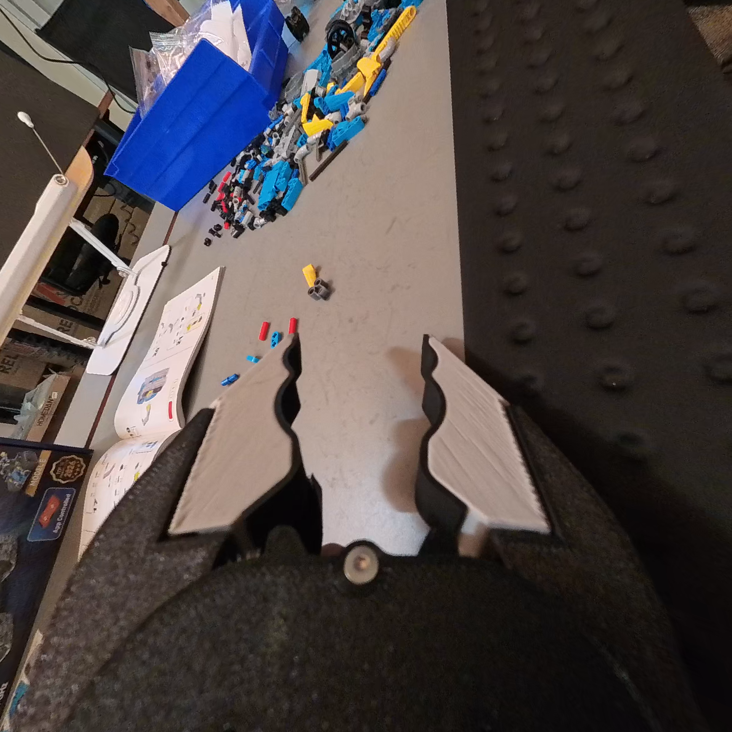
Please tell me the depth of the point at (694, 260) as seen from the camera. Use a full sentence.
The camera sees the point at (694, 260) at a depth of 9.5cm.
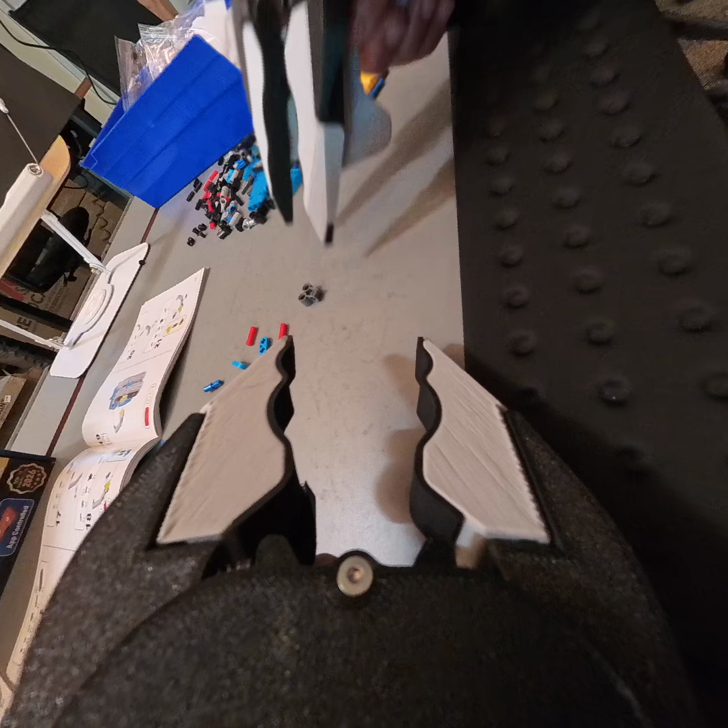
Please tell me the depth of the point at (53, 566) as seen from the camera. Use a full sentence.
The camera sees the point at (53, 566) at a depth of 26.0cm.
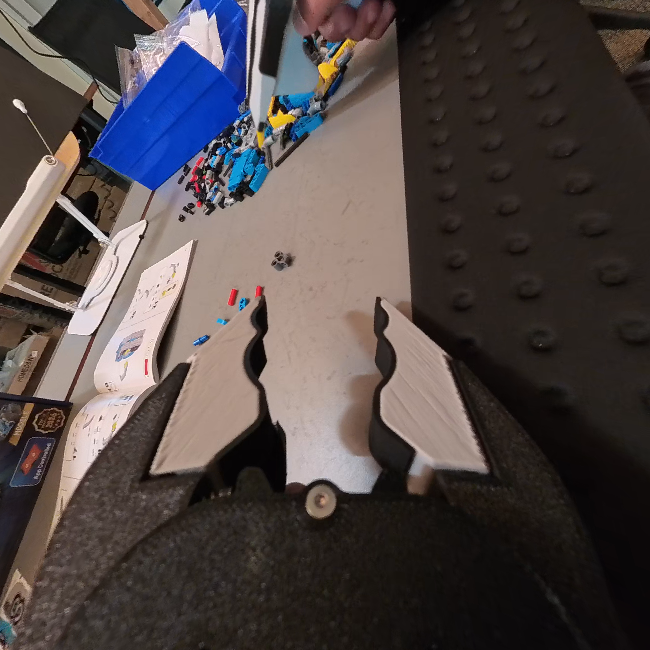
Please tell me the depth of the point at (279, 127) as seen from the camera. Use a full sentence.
The camera sees the point at (279, 127) at a depth of 32.2cm.
